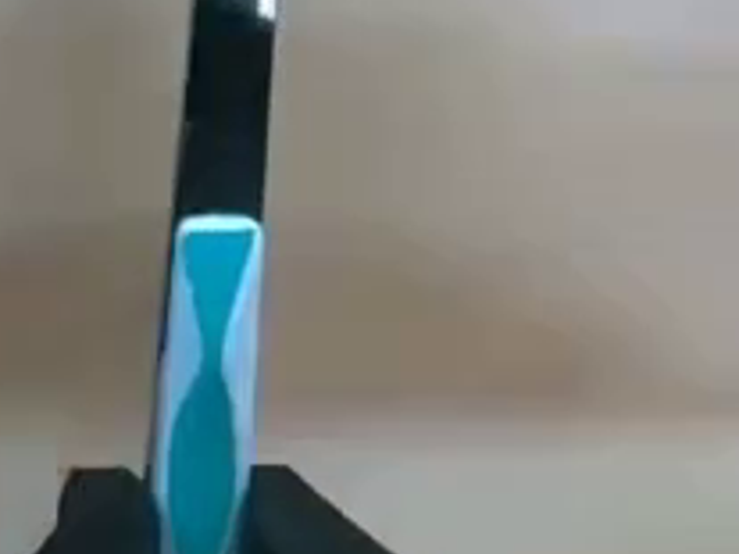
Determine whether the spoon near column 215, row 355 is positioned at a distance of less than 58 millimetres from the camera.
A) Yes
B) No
B
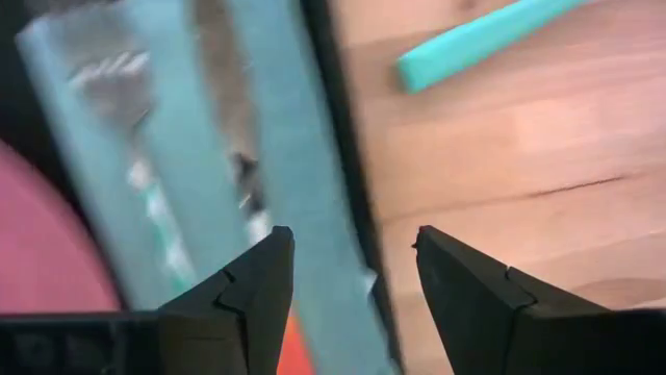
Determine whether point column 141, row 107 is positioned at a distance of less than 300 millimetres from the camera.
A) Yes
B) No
A
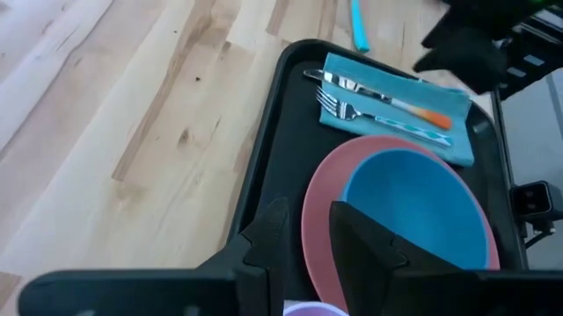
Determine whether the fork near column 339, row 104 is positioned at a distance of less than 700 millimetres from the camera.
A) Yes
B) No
A
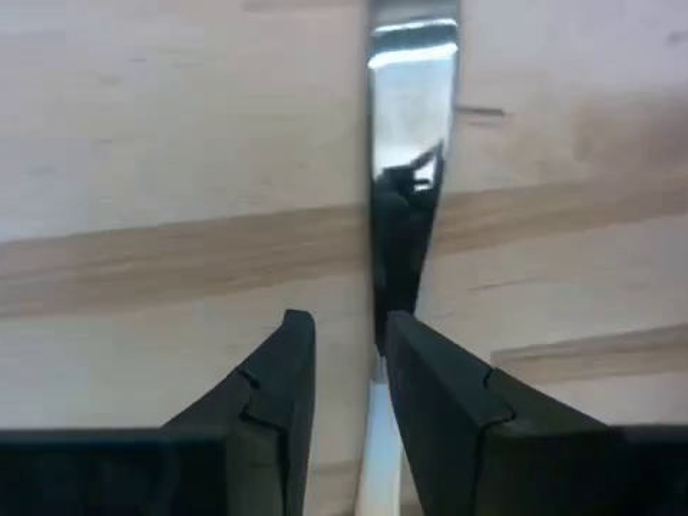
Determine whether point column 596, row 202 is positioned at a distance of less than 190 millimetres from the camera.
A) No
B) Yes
B
